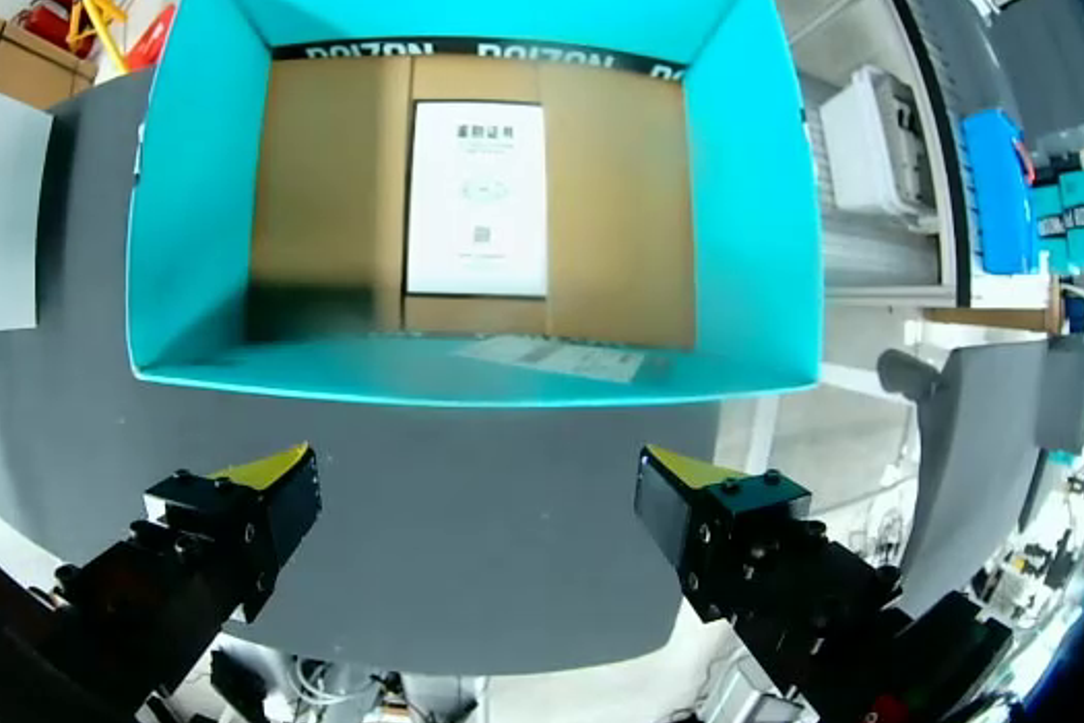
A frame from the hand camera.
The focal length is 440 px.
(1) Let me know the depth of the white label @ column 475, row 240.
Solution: 35 centimeters.
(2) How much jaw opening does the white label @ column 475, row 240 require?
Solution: 11 centimeters.
